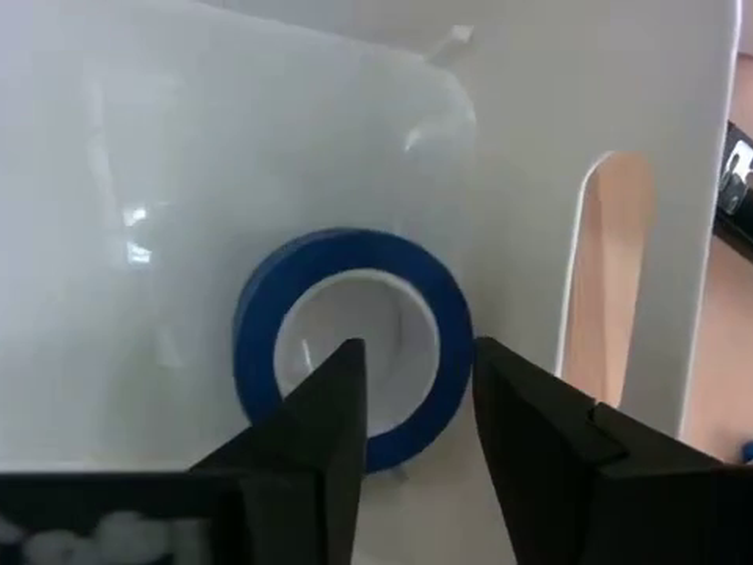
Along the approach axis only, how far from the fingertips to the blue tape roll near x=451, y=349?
18 mm.
